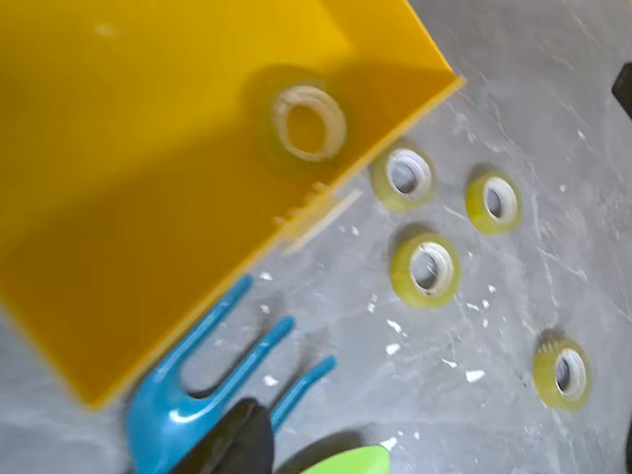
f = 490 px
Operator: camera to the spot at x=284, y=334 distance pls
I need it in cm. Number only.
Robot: 30.9
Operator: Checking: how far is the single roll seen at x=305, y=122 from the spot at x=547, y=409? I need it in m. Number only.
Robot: 0.294
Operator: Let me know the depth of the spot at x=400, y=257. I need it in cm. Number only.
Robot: 34.4
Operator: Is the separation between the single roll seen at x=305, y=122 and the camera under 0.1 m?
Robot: no
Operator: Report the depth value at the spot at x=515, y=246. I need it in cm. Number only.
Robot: 39.1
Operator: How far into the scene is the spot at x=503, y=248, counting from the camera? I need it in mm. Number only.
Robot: 386
